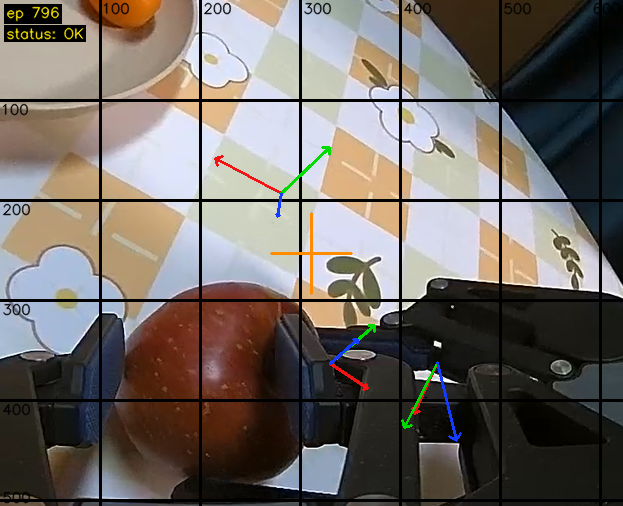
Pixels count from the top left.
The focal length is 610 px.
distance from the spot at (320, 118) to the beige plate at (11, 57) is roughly 172 millimeters
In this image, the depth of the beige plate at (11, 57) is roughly 233 millimeters.
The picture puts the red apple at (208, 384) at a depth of 143 millimeters.
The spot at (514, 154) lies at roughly 464 millimeters from the camera.
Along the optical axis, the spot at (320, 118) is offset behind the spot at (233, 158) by 55 millimeters.
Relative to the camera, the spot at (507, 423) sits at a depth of 85 millimeters.
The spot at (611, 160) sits 678 millimeters from the camera.
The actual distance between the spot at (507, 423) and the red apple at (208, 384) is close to 79 millimeters.
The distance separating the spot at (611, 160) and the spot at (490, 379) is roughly 677 millimeters.
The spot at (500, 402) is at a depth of 93 millimeters.
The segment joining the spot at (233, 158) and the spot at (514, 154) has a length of 268 millimeters.
